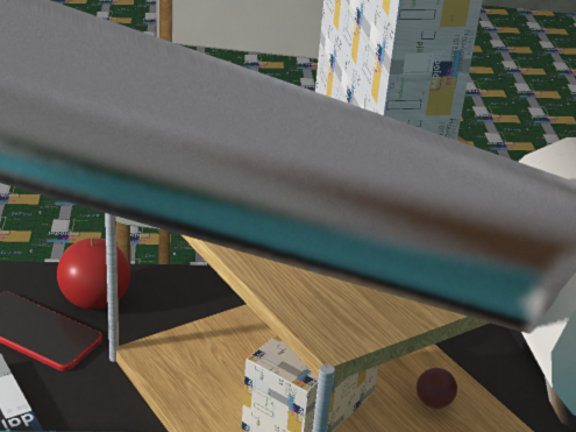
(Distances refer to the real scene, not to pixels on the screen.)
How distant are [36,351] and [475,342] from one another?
1.550ft

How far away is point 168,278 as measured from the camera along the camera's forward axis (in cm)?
122.3

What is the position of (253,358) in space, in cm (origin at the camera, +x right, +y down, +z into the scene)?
(-3.2, 12.9, 95.7)

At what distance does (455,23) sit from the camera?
28.22 inches

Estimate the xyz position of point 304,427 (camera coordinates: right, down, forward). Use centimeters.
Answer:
(1.5, 19.0, 94.7)

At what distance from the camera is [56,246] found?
273.8 cm

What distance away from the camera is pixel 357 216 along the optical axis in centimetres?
38.8

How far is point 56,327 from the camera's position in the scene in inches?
44.07

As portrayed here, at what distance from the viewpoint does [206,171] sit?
36.6 cm

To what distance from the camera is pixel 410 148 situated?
1.314ft

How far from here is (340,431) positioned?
101.1cm

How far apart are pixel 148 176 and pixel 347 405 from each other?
0.690 metres

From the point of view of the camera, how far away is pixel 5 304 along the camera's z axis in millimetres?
1147

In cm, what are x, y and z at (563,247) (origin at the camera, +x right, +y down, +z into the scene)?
(10.7, 1.2, 41.9)
